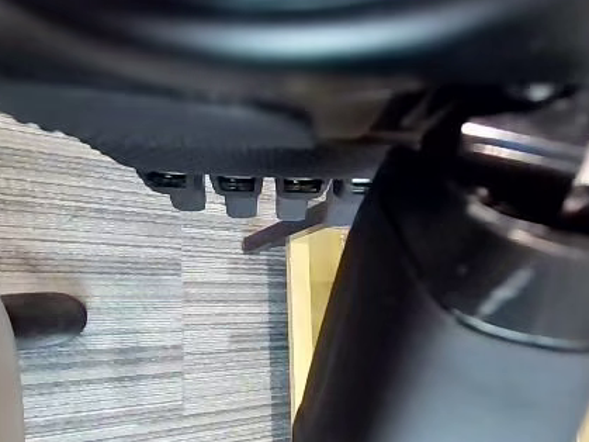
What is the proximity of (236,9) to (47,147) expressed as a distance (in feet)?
1.920

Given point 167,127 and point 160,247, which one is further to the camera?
point 160,247

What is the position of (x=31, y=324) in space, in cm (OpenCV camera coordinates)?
(-29.4, 11.5, 44.5)

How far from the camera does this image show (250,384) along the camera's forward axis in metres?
0.624

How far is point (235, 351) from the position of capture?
2.034ft

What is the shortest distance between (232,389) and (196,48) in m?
0.631

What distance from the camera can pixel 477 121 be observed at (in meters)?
0.045

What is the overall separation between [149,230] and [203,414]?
0.914 ft

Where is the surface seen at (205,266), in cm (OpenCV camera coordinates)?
(-13.4, 6.9, 61.6)

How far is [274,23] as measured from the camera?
0.044m

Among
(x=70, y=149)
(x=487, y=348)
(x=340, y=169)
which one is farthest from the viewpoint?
(x=70, y=149)

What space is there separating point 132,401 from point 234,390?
148 mm

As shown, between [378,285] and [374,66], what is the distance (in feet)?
0.076

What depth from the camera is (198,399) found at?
0.579 m

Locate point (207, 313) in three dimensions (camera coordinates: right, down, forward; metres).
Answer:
(-0.131, 0.138, 0.606)

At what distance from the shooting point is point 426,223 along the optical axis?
1.70 inches

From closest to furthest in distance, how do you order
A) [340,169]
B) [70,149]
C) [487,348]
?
[487,348] < [340,169] < [70,149]

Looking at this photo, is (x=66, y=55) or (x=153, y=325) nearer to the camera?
(x=66, y=55)

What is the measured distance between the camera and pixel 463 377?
4.0 centimetres

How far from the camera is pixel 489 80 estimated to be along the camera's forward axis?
0.047 meters

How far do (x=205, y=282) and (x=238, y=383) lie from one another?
16.4 centimetres

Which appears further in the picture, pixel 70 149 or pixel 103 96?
pixel 70 149

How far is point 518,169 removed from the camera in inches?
1.75
